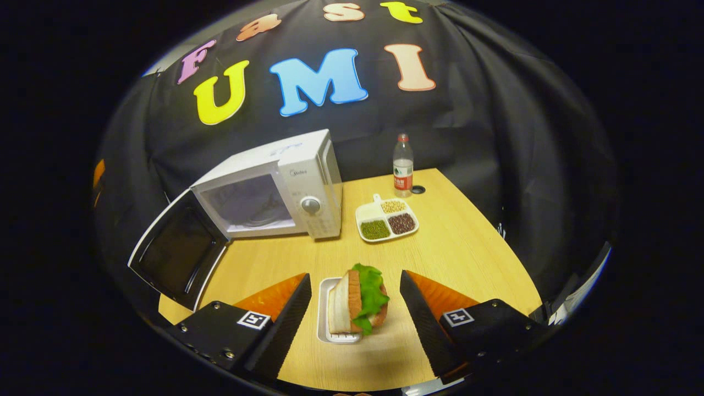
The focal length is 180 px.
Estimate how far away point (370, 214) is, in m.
0.484
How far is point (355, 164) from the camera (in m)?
0.669
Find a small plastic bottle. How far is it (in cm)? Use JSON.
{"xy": [402, 150], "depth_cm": 46.6}
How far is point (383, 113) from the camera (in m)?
0.569
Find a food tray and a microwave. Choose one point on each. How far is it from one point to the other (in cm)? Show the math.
Food tray: at (370, 212), depth ≈ 49.3 cm
Microwave: at (277, 187), depth ≈ 37.3 cm
Offset in the image plane ≈ 23.2 cm
Depth offset = 49.3 - 37.3 = 12.0 cm
Total distance = √(offset in the image plane² + depth offset²) = √(23.2² + 12.0²) = 26.1 cm
